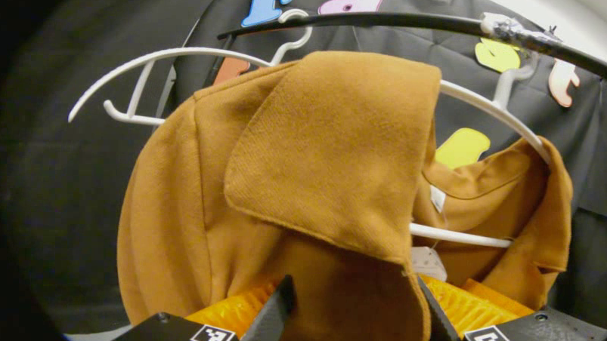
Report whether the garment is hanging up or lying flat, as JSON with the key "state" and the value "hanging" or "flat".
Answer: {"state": "hanging"}
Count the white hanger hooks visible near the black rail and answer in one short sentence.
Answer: There are two white hanger hooks.
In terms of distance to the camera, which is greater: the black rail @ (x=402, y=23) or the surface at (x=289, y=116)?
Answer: The black rail @ (x=402, y=23) is deeper.
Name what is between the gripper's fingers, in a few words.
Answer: brown fabric of a garment
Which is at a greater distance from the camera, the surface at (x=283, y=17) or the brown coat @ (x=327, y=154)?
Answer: Probably the surface at (x=283, y=17).
